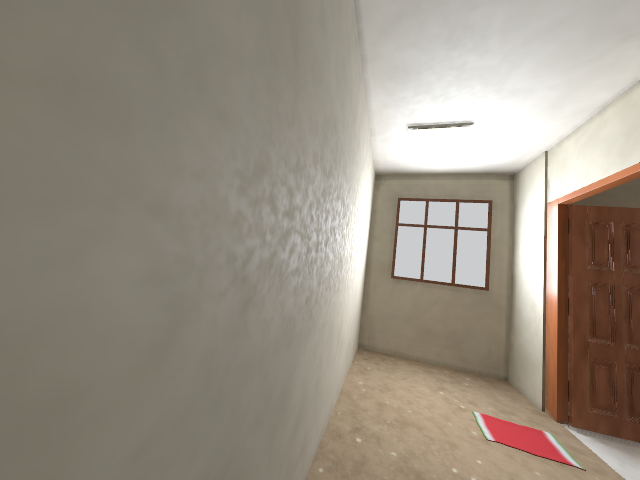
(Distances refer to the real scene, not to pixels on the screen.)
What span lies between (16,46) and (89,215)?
152mm

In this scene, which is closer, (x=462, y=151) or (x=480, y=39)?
(x=480, y=39)

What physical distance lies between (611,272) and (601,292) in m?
0.21

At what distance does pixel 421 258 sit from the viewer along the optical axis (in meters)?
3.27

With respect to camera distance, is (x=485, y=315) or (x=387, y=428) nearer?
(x=387, y=428)

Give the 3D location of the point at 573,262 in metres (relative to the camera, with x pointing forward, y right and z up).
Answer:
(2.136, 2.412, -0.214)

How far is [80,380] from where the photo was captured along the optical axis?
258 mm

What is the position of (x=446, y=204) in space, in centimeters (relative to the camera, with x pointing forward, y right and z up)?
(328.2, 184.9, 51.9)

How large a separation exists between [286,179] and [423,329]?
323.4 cm

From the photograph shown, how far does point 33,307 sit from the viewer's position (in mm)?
219

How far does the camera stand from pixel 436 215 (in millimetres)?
3299

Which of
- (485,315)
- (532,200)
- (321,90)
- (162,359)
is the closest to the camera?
(162,359)

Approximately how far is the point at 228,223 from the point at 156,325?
0.710 feet

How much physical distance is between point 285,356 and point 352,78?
5.395 feet

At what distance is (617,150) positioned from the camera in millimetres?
1690

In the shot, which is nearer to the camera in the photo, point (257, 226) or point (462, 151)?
point (257, 226)

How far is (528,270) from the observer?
2.59 metres

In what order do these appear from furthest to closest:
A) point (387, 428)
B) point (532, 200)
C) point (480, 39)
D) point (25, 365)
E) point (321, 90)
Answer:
1. point (532, 200)
2. point (387, 428)
3. point (480, 39)
4. point (321, 90)
5. point (25, 365)

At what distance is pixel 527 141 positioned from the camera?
2.37m

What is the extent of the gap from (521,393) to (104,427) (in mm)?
3686

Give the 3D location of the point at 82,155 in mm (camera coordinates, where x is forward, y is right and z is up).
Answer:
(243, -257, 91)

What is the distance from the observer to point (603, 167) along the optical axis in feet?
5.88

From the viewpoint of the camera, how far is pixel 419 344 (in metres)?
3.13
